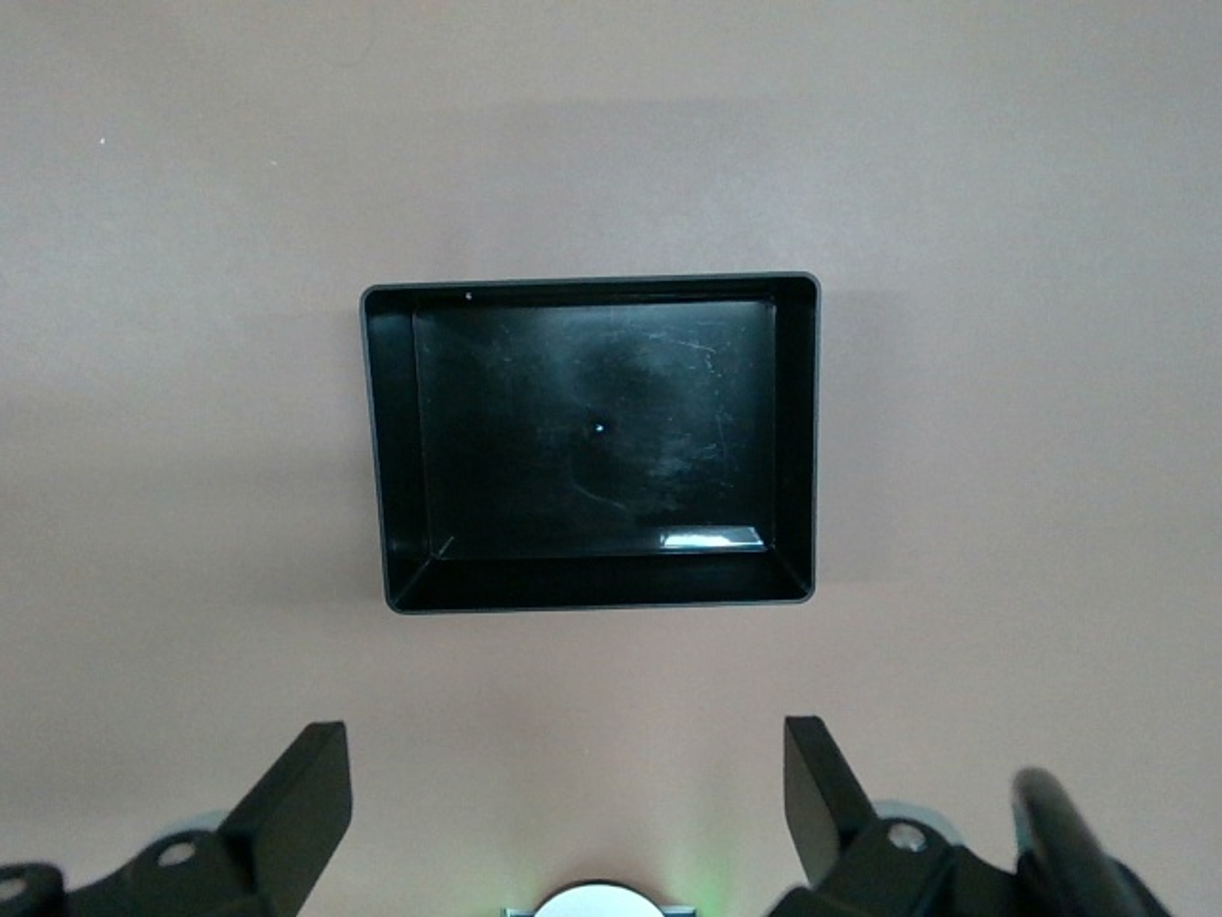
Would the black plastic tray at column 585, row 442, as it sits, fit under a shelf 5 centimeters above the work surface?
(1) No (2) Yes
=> 1
